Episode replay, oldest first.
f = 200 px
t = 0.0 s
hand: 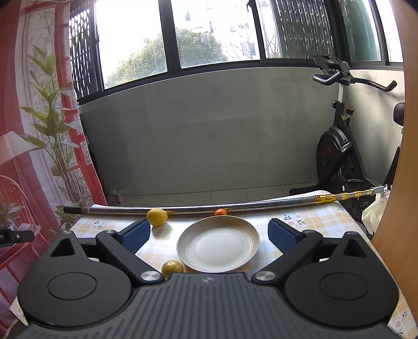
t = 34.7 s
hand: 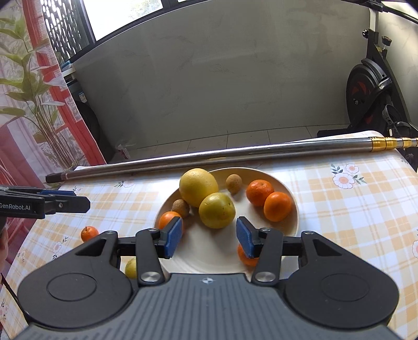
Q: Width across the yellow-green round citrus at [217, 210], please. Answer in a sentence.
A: It measures about 4.7 cm.
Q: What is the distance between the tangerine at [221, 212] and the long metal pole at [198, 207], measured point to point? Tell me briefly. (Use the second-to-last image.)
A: 7.6 cm or so.
